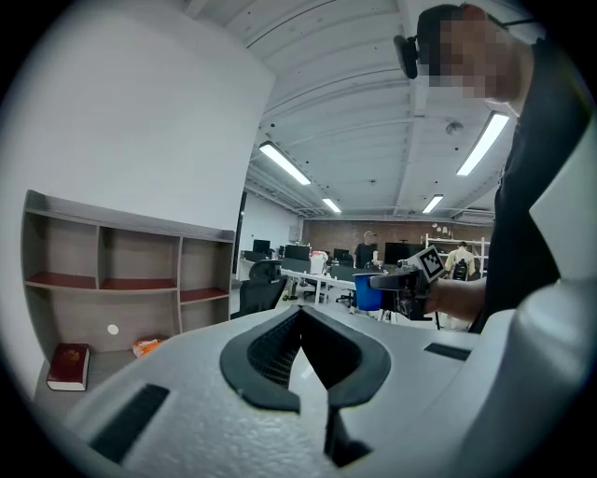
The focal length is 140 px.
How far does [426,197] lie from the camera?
291.8 cm

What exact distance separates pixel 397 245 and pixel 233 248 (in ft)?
15.604

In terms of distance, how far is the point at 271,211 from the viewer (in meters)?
4.379

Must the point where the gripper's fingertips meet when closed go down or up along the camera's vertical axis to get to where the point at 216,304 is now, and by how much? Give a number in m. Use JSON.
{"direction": "down", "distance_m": 0.338}

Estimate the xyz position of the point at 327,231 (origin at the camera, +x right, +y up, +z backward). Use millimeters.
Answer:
(1054, 184, -4972)

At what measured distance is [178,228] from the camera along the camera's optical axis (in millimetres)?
534

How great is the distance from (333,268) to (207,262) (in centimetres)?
210.6

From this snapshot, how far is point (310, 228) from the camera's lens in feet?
17.016

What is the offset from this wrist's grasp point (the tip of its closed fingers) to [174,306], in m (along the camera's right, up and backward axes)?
(-0.542, -0.248, -0.345)

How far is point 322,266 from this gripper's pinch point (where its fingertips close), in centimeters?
264.9

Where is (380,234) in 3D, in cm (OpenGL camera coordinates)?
(274.2, 7.8, -434.4)

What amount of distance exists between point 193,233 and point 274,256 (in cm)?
306.6

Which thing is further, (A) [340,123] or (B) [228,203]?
(A) [340,123]

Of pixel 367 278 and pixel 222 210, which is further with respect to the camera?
pixel 222 210

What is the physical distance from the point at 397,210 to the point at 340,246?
2255 millimetres

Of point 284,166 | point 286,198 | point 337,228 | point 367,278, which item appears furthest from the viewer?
point 337,228

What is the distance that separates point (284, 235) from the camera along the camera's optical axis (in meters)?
4.859

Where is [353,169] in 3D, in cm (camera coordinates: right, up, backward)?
(109.6, 136.2, -256.7)

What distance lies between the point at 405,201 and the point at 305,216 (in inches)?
129.58

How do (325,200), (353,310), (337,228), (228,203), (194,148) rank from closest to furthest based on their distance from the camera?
(194,148) → (228,203) → (353,310) → (325,200) → (337,228)

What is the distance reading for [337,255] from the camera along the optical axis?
4.738m

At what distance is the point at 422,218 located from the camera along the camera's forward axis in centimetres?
378.1

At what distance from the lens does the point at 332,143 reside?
194.9 cm

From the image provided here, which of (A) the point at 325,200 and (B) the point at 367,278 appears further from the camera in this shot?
(A) the point at 325,200

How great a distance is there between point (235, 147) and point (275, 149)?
3.338ft

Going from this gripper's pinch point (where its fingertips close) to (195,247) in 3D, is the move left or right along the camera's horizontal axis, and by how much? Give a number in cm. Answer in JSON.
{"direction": "left", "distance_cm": 53.0}

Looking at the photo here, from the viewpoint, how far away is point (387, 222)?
14.017 feet
